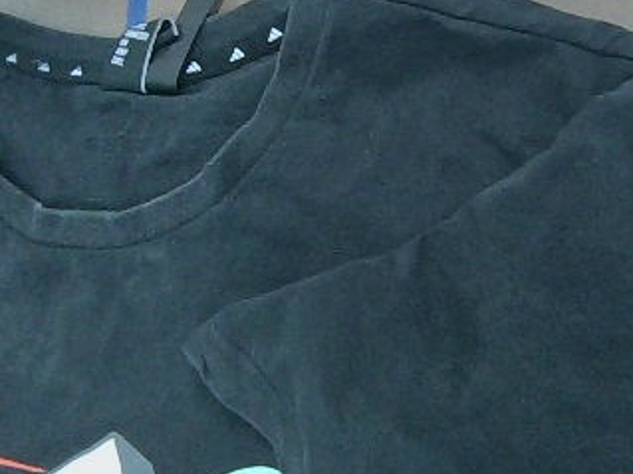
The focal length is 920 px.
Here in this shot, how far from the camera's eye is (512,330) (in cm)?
31.2

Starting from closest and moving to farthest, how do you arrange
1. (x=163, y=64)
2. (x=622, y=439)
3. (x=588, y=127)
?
1. (x=622, y=439)
2. (x=588, y=127)
3. (x=163, y=64)

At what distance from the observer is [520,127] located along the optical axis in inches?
13.03

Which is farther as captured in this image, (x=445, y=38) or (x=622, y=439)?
(x=445, y=38)

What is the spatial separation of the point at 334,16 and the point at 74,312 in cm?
16.2

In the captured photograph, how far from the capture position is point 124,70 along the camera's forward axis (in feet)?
1.31

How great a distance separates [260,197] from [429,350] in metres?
0.10

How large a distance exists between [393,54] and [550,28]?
0.197 ft

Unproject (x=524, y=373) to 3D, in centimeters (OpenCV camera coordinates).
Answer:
(7.0, 4.6, 30.6)

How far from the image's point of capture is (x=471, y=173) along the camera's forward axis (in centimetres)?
33.5

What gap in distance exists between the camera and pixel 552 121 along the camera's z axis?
326 mm

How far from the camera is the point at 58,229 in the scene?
39.5cm

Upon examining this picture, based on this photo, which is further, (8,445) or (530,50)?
(8,445)

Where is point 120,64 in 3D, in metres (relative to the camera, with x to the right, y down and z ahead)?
(-0.084, -0.074, 0.399)

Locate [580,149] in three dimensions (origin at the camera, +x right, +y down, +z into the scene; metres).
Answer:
(0.092, -0.030, 0.313)

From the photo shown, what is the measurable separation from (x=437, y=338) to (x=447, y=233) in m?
0.04

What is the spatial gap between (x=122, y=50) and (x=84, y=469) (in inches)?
6.89

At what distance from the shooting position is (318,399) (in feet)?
0.99

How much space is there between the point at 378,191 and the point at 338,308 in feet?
0.20

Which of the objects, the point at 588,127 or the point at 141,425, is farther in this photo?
the point at 141,425

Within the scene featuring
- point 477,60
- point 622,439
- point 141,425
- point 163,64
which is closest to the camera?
point 622,439

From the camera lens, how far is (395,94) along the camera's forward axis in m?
0.35

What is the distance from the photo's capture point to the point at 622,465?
28.6 centimetres
